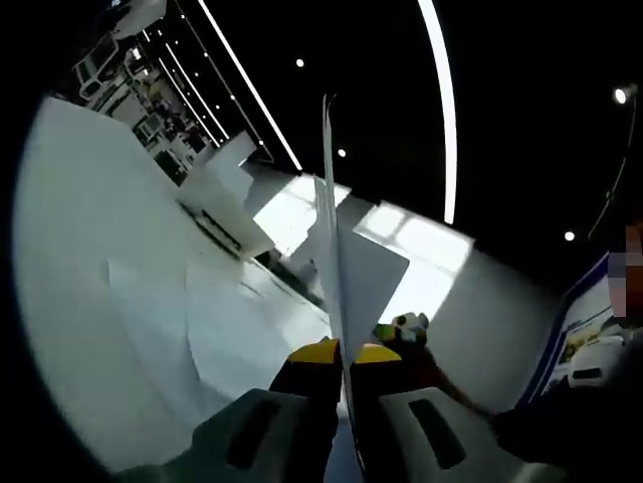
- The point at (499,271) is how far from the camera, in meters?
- It's 2.211m away.
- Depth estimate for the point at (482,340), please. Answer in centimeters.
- Estimated at 181.3cm.
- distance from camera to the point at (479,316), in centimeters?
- Depth: 199.8cm.
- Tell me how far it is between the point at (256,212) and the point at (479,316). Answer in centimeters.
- Looks like 463.7cm.
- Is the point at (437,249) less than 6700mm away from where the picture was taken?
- yes
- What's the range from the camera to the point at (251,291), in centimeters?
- Somewhere near 50.8cm.
